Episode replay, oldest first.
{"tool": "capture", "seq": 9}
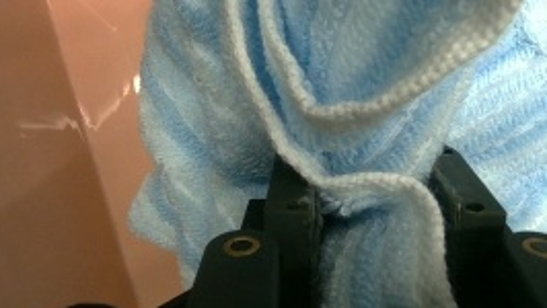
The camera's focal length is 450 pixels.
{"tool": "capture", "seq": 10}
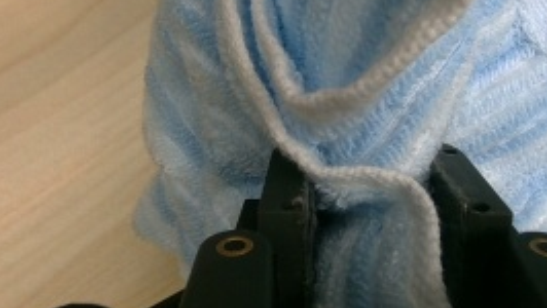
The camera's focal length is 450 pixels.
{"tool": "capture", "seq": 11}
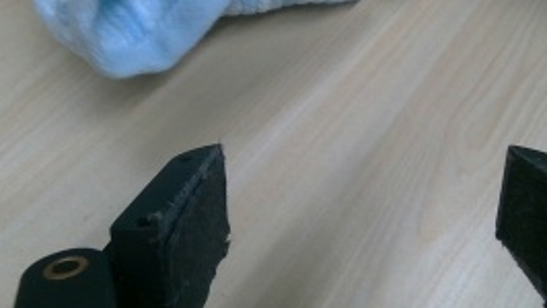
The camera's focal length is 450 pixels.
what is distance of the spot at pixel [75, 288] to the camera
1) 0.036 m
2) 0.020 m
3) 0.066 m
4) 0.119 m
3
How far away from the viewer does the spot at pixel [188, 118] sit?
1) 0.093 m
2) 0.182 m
2
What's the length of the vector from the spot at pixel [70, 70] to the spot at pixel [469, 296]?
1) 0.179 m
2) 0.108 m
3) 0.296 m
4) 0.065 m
1
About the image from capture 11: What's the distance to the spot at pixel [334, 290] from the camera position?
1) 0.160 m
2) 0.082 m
1
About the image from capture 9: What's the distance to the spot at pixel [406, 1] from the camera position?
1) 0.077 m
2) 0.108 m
1
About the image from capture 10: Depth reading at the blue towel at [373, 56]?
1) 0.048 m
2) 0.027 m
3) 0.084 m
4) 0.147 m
3
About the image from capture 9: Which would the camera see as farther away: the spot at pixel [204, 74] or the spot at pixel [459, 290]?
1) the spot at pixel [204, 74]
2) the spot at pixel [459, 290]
1
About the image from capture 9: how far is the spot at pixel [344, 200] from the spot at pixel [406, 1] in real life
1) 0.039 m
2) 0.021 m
1
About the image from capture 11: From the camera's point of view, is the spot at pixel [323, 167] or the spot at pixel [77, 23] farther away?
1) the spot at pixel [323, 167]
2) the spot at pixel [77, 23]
1
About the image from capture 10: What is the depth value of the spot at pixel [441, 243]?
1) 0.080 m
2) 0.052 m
1
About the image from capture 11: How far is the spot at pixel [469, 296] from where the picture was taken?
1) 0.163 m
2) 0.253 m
1
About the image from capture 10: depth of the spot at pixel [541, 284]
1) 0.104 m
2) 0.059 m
2
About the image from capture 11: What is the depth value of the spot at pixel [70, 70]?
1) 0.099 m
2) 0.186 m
2
